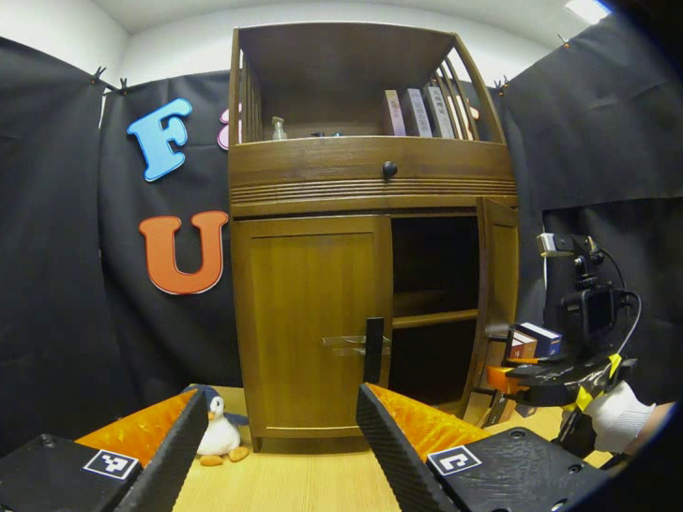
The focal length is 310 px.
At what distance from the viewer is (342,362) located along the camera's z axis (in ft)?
1.66

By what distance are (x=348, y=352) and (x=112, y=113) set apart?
117.4cm

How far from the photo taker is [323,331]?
0.49 metres

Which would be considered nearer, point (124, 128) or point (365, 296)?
point (365, 296)

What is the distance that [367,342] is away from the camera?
48.5 cm

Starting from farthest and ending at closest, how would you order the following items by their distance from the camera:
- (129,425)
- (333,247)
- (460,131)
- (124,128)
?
(124,128) > (460,131) > (333,247) > (129,425)

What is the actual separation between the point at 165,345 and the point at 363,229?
81.1 centimetres

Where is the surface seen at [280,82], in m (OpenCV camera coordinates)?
(-0.153, -0.580, 0.730)

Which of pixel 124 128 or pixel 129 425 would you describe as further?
pixel 124 128

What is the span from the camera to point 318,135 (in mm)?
798

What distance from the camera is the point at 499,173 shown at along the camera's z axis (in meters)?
0.50

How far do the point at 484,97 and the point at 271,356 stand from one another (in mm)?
739

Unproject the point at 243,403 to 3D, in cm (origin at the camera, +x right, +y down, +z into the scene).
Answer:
(-27.1, 50.0, 75.5)

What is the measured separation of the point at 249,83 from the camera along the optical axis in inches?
23.46

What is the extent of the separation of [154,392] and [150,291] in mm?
449

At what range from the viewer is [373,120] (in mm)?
850

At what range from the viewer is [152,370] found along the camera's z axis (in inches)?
32.84

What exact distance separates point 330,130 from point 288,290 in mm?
580

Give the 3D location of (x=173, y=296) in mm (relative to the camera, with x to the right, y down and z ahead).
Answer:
(-534, 151, 843)

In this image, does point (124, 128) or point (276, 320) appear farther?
point (124, 128)

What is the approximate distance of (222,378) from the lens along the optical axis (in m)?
0.89

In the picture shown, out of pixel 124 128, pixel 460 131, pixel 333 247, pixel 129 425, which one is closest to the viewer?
pixel 129 425

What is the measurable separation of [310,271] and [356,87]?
2.271 feet
